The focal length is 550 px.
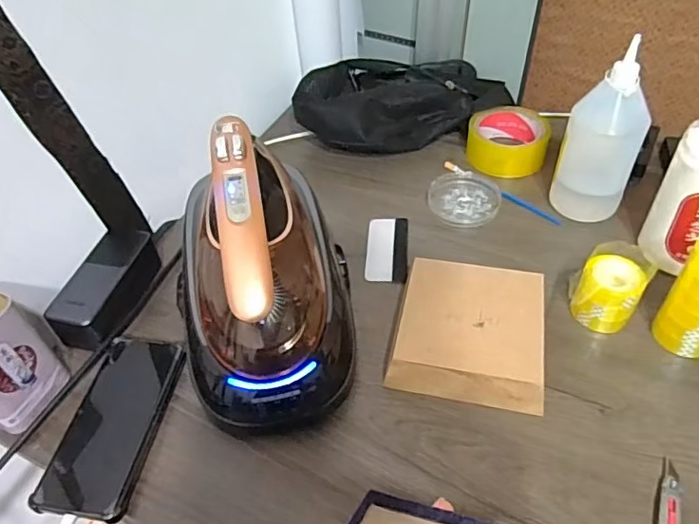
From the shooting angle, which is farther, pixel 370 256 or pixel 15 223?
pixel 370 256

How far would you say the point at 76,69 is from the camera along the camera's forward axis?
520 mm

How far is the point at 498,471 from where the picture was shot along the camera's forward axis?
44.5 cm

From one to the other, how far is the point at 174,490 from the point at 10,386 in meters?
0.166

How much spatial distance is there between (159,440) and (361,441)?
180mm

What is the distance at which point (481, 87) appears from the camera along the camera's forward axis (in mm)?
751

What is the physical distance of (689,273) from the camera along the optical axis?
468 millimetres

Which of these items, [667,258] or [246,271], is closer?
[246,271]

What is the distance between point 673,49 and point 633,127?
0.244 m

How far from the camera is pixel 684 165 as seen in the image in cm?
51.5

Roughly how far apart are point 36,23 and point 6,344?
0.902ft

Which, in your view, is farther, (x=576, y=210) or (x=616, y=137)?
(x=576, y=210)

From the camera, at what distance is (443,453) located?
0.456 meters

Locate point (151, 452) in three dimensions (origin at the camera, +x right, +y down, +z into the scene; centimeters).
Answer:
(-17.2, 16.5, 47.1)

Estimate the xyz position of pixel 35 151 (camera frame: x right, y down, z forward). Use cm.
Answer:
(-29.3, -10.3, 50.3)

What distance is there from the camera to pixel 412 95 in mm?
714

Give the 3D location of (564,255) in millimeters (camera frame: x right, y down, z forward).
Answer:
(232, -7, 600)

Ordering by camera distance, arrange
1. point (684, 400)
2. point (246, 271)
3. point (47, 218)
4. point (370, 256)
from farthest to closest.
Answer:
1. point (370, 256)
2. point (47, 218)
3. point (684, 400)
4. point (246, 271)

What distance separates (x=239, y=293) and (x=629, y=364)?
0.358m

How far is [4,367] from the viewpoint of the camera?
1.465ft

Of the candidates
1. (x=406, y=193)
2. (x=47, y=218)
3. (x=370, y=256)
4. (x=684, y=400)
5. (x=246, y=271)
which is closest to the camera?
(x=246, y=271)

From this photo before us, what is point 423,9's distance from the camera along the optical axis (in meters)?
0.791

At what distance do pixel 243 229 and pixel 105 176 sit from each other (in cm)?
26.0
